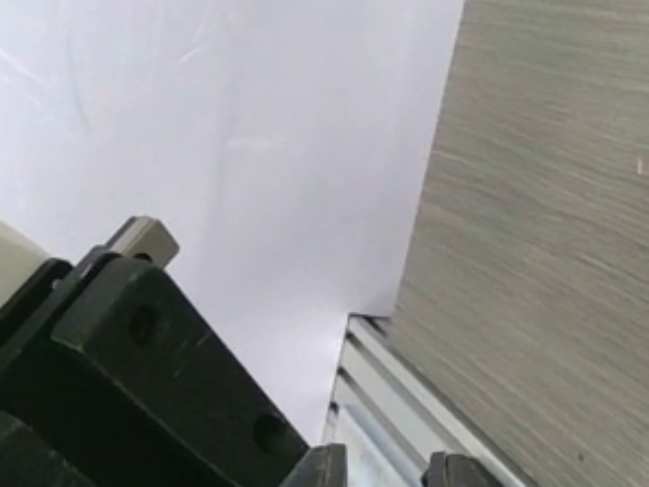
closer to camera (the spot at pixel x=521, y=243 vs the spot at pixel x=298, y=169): the spot at pixel x=521, y=243
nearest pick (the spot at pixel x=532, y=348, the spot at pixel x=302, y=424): the spot at pixel x=532, y=348
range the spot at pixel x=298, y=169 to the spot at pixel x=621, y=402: 32.6 cm
